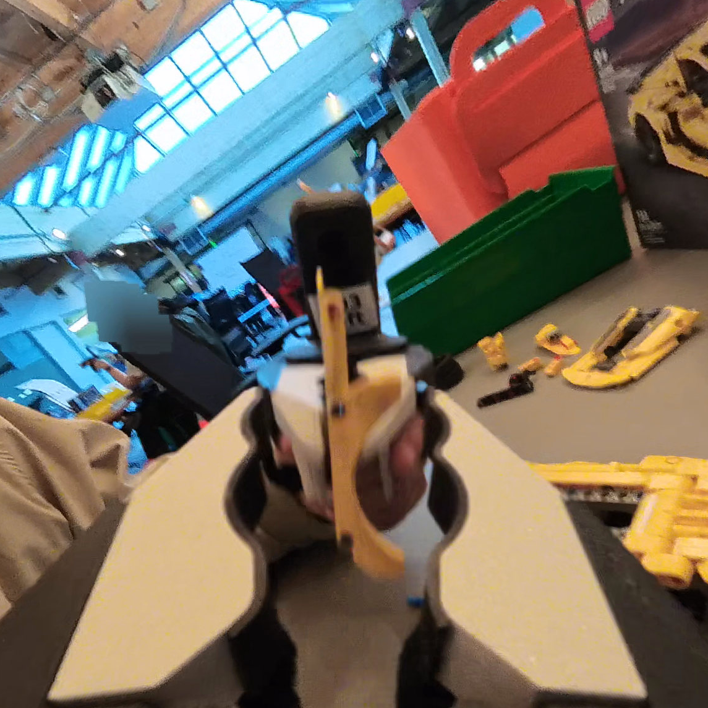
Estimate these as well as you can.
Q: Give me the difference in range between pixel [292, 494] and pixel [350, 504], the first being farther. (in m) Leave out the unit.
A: 0.210
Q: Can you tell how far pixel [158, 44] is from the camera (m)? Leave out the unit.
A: 4.840
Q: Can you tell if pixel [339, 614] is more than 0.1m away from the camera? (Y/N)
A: Y
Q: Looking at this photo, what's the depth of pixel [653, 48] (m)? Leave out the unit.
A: 0.485
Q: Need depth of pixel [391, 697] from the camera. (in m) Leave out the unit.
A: 0.236
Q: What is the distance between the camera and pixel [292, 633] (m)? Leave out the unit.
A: 0.327
